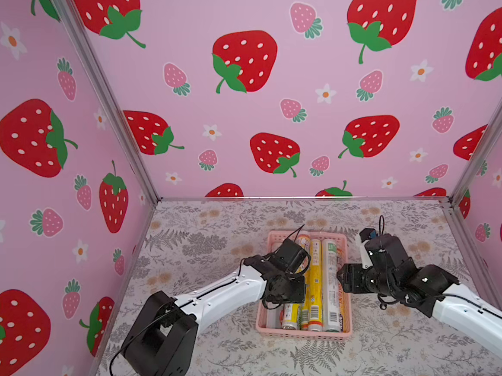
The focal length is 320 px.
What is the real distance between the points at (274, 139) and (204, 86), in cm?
27.6
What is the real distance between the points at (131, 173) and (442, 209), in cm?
116.1
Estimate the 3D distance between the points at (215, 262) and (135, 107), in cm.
55.1
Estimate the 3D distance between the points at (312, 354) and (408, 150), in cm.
76.3
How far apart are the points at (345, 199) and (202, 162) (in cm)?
56.3
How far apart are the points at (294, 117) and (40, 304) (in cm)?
84.2
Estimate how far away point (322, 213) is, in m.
1.197
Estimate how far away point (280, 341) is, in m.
0.887
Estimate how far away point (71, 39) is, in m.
0.796
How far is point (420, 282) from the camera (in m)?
0.551
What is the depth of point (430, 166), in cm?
116.9
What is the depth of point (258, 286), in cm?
59.6
